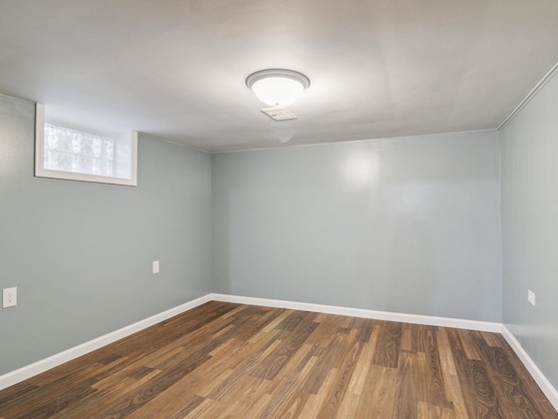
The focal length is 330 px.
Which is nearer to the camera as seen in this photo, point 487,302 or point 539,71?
point 539,71

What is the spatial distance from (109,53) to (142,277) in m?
2.43

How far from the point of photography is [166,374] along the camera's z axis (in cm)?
248

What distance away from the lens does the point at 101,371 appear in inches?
98.8

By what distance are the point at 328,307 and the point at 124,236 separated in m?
2.49

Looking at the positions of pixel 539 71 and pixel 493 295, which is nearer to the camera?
pixel 539 71

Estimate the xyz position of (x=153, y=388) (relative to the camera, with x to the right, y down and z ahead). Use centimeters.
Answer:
(-88, 126, 228)

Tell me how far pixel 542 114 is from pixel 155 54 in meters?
2.48

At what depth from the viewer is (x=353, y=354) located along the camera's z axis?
2.87 m

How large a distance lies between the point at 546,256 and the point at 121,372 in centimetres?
315

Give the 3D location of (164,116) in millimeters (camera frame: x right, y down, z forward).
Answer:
(-1006, -819, 2850)

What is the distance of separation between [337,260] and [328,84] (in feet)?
7.80

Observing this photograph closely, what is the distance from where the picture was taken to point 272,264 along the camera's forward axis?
4.34 m

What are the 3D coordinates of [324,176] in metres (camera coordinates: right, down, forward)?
(0.56, -0.42, 4.09)

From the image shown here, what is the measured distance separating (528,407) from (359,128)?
8.30 ft

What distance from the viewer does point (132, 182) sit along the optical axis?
131 inches

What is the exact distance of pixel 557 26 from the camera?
1517 millimetres

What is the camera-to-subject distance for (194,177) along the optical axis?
170 inches

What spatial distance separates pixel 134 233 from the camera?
3.38 meters

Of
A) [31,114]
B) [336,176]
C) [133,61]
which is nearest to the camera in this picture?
[133,61]

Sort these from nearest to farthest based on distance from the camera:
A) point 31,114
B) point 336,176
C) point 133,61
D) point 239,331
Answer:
point 133,61
point 31,114
point 239,331
point 336,176

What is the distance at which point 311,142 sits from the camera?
13.2 ft
